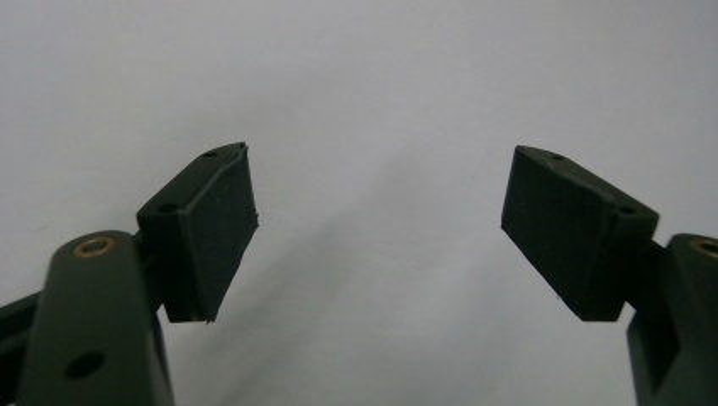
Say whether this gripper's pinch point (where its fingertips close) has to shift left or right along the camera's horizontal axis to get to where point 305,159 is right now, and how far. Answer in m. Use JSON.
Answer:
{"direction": "left", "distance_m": 0.027}

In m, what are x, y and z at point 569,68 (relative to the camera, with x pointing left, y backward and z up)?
(-0.117, -0.203, 0.075)

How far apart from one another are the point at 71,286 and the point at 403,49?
176mm

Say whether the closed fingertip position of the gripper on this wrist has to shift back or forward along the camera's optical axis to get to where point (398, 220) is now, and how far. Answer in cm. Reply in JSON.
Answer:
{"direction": "forward", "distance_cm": 4.2}

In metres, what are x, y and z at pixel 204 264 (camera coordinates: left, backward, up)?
(0.034, -0.080, -0.013)

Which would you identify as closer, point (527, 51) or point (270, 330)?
point (270, 330)

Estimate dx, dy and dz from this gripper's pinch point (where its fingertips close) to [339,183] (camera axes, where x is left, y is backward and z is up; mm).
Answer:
(13, -46, 4)

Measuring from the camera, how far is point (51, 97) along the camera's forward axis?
15.3 centimetres

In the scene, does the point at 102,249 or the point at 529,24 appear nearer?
the point at 102,249

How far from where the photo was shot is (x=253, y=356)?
0.12 m

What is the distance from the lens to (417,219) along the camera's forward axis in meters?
0.15

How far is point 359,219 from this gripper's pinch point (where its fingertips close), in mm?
42

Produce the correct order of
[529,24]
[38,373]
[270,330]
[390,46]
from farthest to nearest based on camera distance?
[529,24], [390,46], [270,330], [38,373]

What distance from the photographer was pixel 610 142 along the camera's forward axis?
0.603 ft

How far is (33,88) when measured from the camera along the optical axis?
0.15m

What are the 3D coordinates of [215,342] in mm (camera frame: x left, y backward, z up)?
(48, -122, -46)

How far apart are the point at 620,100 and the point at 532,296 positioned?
0.427ft

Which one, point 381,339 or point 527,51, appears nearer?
point 381,339

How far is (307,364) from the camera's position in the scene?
122mm

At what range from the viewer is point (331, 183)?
15.3 cm

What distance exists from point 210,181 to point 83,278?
31 mm

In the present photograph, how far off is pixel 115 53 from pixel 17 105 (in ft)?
0.14

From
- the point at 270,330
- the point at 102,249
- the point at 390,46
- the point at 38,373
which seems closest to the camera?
the point at 38,373

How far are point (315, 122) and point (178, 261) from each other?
103 millimetres

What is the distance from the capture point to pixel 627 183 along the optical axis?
17.5 centimetres

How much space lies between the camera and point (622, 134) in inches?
7.39

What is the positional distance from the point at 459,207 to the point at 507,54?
10.1cm
